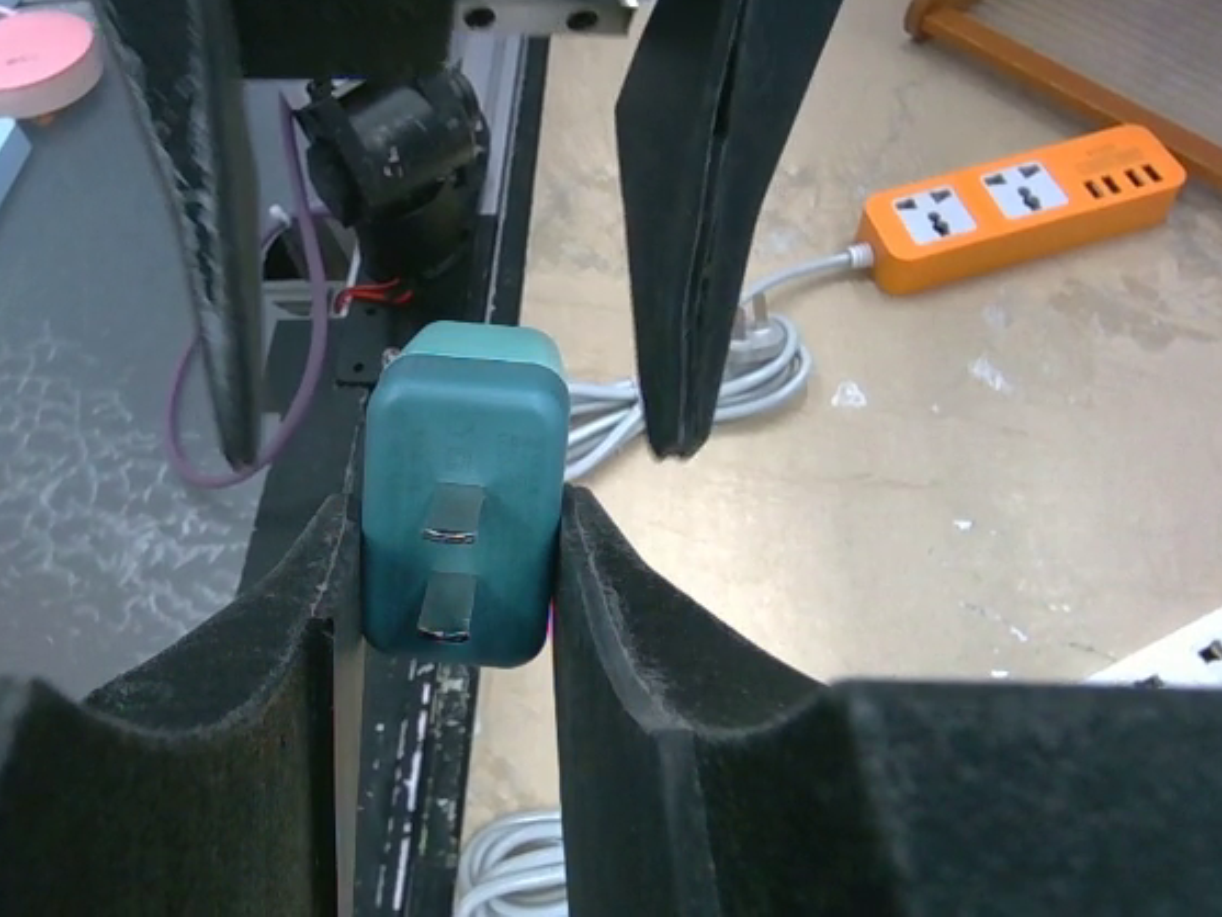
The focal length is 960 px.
Vertical direction of the plug @ (470,402) from the orange power strip @ (1084,191) in the frame: down
If the orange power strip @ (1084,191) were picked up and set down at the plug @ (470,402), it would have traveled across the image to the left.
The depth of the plug @ (470,402) relative to the orange power strip @ (1084,191), from the camera's perspective: closer.
